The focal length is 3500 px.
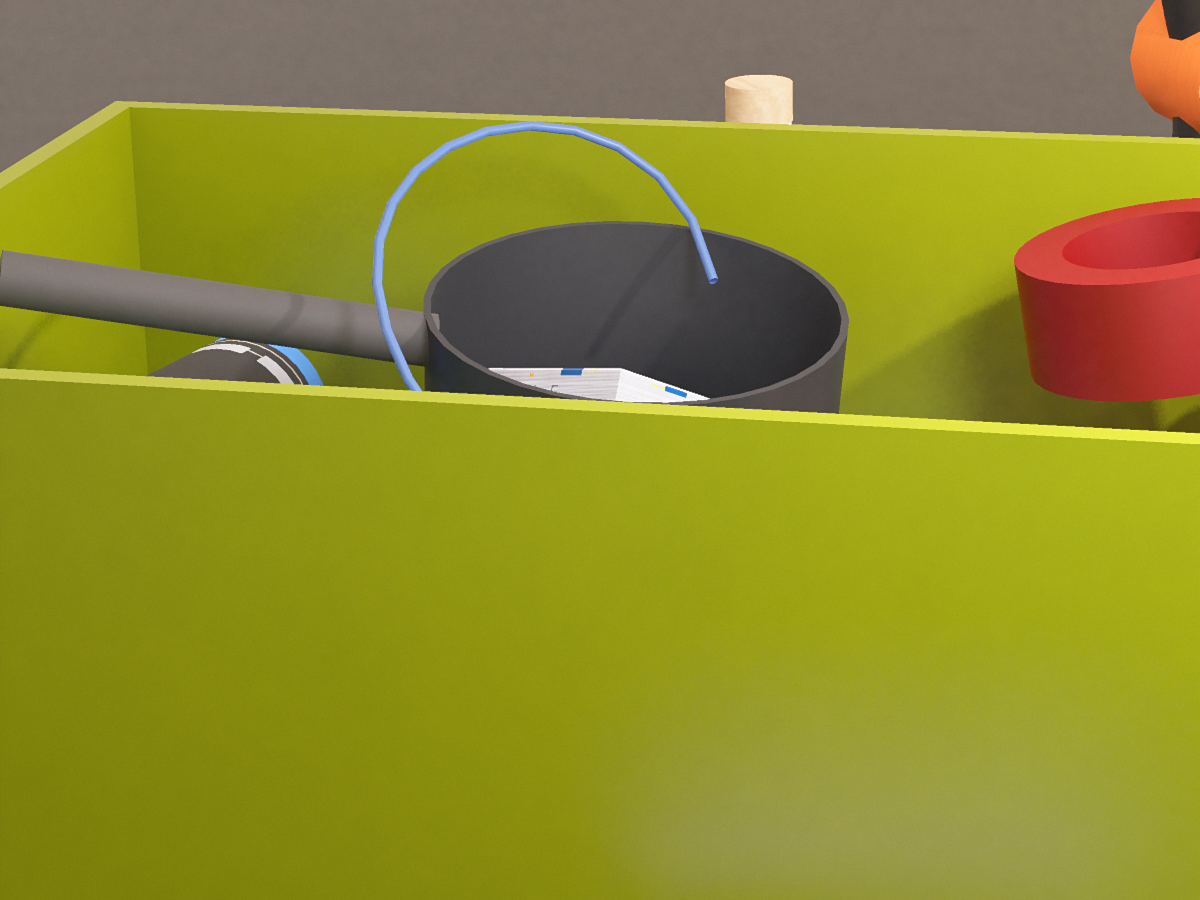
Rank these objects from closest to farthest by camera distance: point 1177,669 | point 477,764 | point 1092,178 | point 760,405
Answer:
point 1177,669 → point 477,764 → point 760,405 → point 1092,178

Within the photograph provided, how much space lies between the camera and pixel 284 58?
2691 millimetres

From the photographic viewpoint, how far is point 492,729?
1.203 meters

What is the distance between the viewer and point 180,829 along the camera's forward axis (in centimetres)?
124.7

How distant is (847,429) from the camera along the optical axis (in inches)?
44.74

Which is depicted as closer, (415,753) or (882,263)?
(415,753)

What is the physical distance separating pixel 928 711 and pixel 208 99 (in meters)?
1.500

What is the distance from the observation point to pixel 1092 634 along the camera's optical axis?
1.139 m

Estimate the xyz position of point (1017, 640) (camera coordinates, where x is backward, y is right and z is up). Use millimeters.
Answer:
(-1146, 137, -62)

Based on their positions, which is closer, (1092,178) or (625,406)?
(625,406)

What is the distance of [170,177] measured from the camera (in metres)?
1.594

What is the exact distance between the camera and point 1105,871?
3.821ft

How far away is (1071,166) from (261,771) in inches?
18.62

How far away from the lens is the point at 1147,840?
1157mm

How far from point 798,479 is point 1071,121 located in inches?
52.73

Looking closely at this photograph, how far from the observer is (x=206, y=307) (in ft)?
4.462

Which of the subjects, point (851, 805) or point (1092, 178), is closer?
point (851, 805)

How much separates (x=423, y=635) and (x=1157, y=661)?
24.9cm

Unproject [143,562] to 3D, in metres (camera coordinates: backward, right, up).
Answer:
(-1.216, -0.158, -0.039)

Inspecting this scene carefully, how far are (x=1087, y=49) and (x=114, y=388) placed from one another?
157.6 centimetres

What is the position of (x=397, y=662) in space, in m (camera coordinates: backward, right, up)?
(-1.204, -0.070, -0.073)

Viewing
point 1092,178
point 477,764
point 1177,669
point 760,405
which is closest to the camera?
point 1177,669

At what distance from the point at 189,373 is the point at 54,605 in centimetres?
23.5
